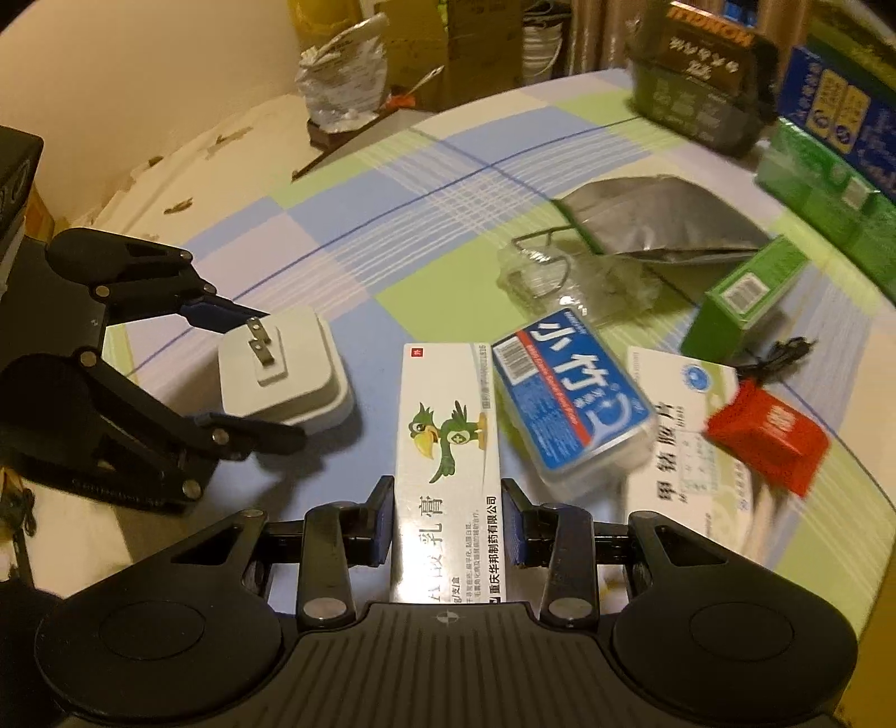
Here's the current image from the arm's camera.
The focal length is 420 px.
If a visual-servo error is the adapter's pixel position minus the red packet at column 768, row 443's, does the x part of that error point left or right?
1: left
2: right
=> 1
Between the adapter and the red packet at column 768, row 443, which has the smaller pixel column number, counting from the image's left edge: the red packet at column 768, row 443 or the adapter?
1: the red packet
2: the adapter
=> 2
